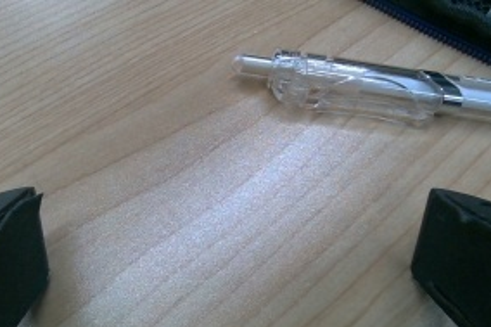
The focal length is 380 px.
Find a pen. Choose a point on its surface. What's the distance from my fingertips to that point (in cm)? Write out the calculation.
Where the fingertips would meet: pixel (239, 214), depth ≈ 11.2 cm
Pen: pixel (318, 82), depth ≈ 11.2 cm
Ahead = object depth − fingertip depth = 11.2 − 11.2 = 0.0 cm
Right of the fingertips ≈ 2.4 cm
Down from the fingertips ≈ -3.9 cm
Total distance = √(ahead² + right² + down²) = √(0.0² + 2.4² + (-3.9)²) = 4.6 cm
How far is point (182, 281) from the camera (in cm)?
9.6
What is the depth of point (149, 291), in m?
0.10
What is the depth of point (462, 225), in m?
0.07
